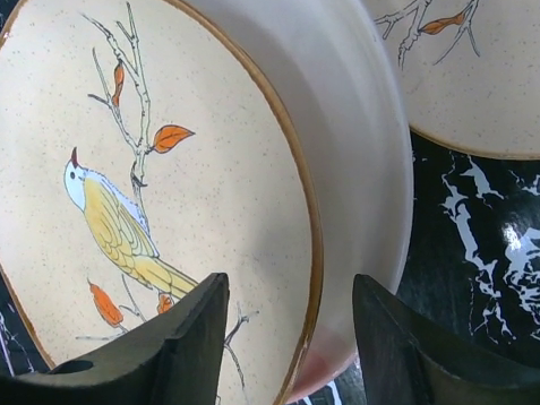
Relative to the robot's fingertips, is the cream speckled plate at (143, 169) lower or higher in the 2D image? Higher
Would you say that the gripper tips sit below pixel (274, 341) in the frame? No
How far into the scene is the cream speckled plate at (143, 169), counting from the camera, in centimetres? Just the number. 18.2
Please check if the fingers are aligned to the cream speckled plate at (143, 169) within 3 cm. No
